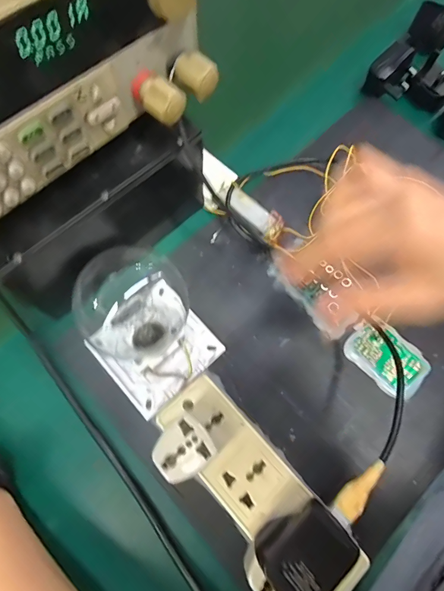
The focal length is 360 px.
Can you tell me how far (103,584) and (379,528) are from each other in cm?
21.5

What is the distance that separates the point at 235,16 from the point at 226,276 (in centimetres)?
48.4

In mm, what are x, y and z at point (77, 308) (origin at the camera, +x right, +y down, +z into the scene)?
(-80, 7, 199)

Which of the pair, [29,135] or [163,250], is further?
[163,250]

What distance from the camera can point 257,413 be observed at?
299mm

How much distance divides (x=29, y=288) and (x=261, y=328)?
0.208 m

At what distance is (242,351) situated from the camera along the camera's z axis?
0.318 metres

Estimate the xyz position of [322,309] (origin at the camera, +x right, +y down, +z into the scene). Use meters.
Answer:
(0.060, 0.008, 0.213)

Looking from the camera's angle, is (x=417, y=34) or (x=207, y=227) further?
(x=417, y=34)

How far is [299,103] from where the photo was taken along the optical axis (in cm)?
61.3

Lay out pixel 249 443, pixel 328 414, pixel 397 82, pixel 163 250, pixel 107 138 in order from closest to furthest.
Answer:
1. pixel 107 138
2. pixel 249 443
3. pixel 328 414
4. pixel 163 250
5. pixel 397 82

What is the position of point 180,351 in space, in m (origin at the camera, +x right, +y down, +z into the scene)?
(-0.036, 0.049, 0.313)

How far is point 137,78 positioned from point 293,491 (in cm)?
29.7

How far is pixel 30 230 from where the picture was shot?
9.30 inches

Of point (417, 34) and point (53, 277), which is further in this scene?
point (417, 34)

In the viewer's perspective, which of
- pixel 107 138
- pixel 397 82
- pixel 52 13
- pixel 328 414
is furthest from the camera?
pixel 397 82

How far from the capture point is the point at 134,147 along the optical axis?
262 millimetres

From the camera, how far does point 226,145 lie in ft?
2.379

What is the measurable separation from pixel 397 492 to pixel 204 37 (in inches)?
28.06

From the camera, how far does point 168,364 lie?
1.015 ft

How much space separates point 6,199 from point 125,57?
0.109 metres

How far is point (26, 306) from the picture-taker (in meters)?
0.310

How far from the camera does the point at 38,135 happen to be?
0.198 metres
